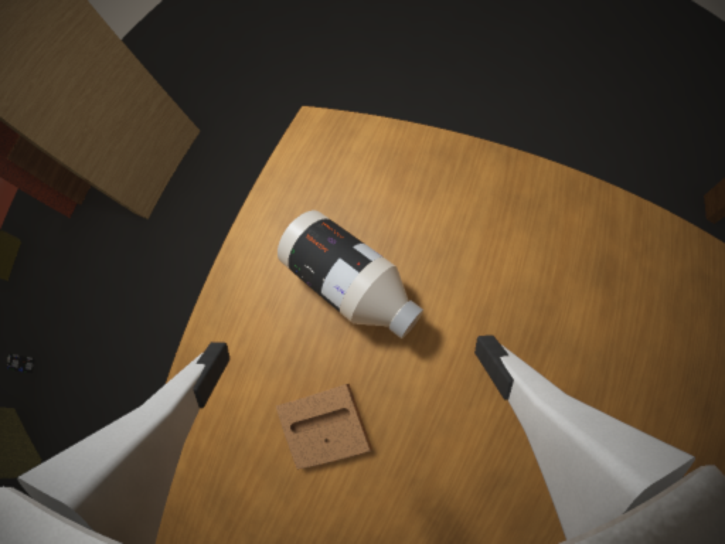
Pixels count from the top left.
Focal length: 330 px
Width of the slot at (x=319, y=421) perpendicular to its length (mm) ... 11
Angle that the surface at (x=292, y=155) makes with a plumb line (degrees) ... 90
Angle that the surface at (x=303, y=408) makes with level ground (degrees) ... 0
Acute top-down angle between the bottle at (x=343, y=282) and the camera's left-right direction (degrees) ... 40
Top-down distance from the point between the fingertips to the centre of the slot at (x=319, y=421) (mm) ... 85
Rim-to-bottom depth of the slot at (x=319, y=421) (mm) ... 10
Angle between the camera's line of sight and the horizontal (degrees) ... 70
